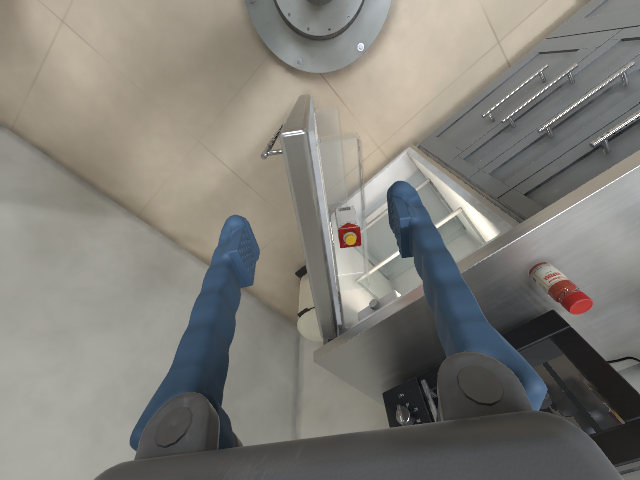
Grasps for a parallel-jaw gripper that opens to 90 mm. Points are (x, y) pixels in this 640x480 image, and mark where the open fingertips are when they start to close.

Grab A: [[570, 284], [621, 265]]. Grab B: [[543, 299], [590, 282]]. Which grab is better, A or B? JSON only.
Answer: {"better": "B", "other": "finger_hits_object"}

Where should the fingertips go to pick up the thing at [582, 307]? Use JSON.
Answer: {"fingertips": [[550, 304], [584, 282]]}

